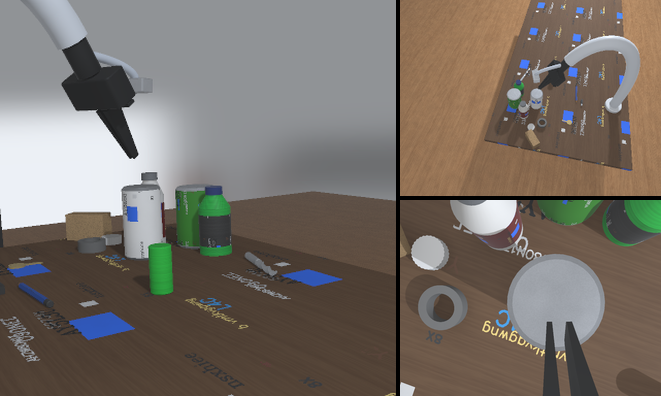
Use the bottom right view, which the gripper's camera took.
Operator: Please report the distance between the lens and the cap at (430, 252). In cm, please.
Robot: approx. 26.3 centimeters
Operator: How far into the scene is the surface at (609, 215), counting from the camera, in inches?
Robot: approx. 9.6 inches
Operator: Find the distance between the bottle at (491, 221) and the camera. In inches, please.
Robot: approx. 6.7 inches
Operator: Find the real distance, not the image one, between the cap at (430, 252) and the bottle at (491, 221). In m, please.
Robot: approx. 0.126 meters
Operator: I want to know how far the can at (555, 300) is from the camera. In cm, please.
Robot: approx. 15.3 centimeters
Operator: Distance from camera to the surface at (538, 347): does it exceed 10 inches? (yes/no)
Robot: no
